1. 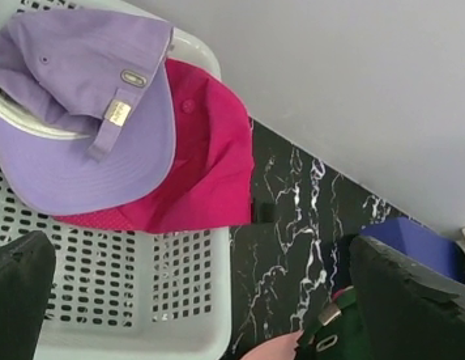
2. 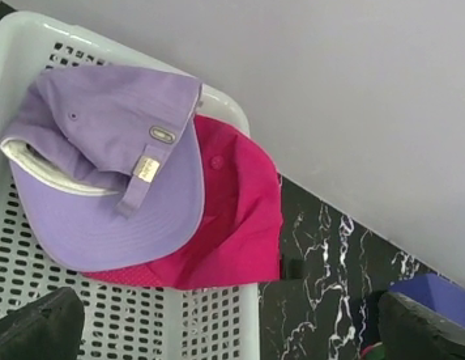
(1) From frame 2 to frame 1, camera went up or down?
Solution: down
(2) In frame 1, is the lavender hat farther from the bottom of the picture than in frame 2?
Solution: yes
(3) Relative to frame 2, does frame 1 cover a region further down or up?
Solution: down
